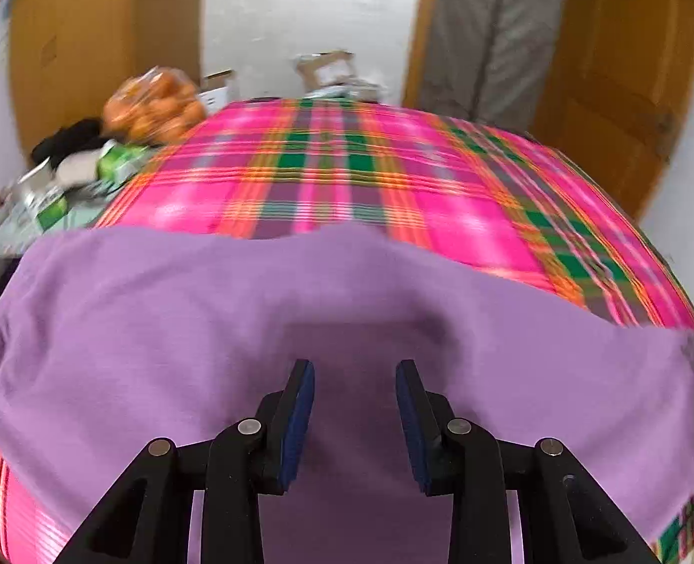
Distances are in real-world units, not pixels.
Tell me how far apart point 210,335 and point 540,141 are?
1828 millimetres

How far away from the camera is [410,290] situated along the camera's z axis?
16.9 centimetres

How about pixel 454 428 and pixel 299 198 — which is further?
pixel 299 198

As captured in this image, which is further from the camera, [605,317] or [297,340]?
[605,317]

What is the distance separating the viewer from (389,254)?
0.596ft

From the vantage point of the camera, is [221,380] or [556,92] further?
[556,92]

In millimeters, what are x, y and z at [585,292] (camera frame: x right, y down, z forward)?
(211, 8, 213)

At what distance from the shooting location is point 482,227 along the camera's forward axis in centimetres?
26.0

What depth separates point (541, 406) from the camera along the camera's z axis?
0.133 m

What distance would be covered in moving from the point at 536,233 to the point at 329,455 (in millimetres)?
280

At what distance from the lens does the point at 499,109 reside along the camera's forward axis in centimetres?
141.7

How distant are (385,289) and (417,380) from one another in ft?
0.248

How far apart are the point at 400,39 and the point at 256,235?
131.7 cm

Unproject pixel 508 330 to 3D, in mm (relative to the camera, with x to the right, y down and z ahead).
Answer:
(94, 28, 160)

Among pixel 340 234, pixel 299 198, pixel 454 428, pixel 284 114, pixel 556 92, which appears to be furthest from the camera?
pixel 556 92

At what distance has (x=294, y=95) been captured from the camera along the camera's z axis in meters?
1.224

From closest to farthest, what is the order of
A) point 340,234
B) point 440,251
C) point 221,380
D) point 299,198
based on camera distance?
point 221,380, point 340,234, point 440,251, point 299,198

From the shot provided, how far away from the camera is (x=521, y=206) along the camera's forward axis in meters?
0.306

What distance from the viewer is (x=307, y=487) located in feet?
0.340

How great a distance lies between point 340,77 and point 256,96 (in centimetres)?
44.8

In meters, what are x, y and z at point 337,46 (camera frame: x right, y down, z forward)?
(-0.053, -1.030, 1.053)

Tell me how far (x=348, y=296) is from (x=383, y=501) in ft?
0.347

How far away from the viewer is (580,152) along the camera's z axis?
97.9 cm
